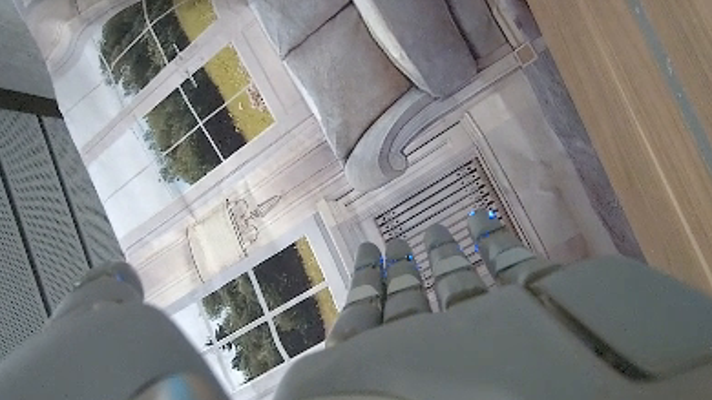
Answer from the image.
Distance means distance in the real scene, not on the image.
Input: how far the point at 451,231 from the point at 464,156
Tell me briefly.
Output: Looks like 10.9 centimeters.
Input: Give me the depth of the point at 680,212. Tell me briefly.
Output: Roughly 43.5 centimeters.
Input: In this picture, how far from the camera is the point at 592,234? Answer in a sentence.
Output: The depth is 60.6 centimeters.
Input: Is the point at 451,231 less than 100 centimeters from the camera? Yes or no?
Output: Yes
